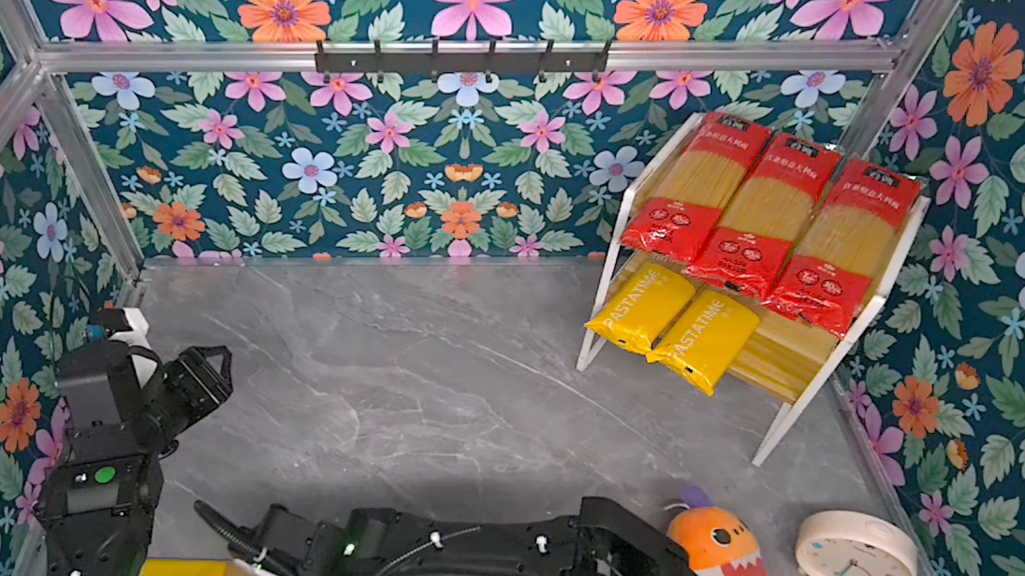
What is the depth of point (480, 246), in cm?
124.9
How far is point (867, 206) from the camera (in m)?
0.79
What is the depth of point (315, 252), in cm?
125.8
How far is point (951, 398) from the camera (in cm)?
90.3
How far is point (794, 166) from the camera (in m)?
0.83
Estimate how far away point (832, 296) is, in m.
0.70
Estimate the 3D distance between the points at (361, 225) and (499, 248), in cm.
25.3
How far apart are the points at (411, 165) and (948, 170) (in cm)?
74.1
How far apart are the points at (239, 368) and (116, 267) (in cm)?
35.3
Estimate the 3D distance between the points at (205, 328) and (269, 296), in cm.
11.9
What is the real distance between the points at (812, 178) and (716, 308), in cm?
19.6
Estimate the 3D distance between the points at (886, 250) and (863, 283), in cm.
6.7
